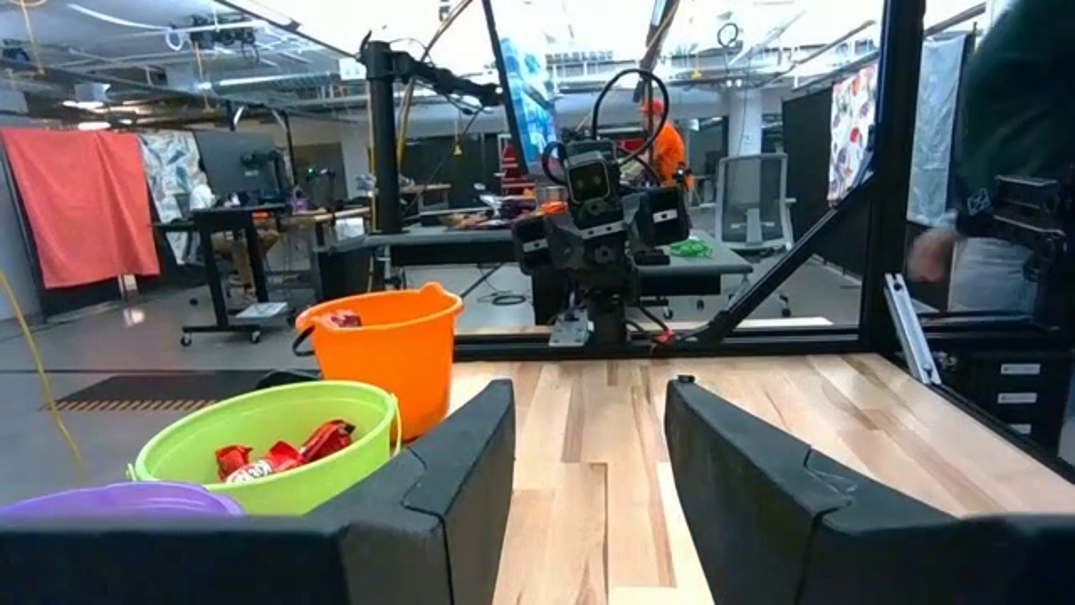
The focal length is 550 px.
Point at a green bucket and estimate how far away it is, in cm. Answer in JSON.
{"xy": [274, 414], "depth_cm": 40.2}
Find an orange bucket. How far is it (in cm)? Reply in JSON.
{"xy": [390, 353], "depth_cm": 50.2}
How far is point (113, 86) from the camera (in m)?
4.906
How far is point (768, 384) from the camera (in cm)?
64.7
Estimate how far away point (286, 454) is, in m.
0.370
